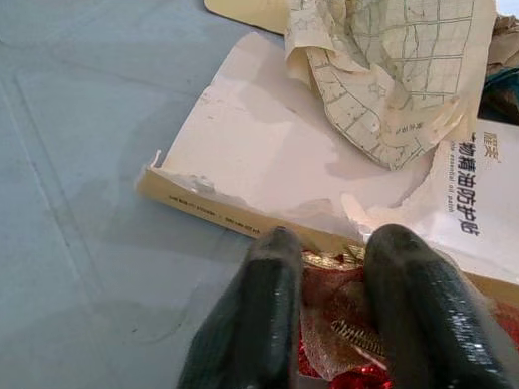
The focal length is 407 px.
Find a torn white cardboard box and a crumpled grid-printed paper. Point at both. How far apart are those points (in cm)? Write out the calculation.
Torn white cardboard box: at (279, 168), depth ≈ 13.5 cm
Crumpled grid-printed paper: at (410, 66), depth ≈ 15.3 cm
Difference across the image ≈ 6.3 cm
Depth difference = 15.3 - 13.5 = 1.8 cm
Straight-line distance = √(difference across the image² + depth difference²) = √(6.3² + 1.8²) = 6.6 cm
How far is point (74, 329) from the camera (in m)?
0.098
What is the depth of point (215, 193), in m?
0.118
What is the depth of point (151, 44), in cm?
17.8
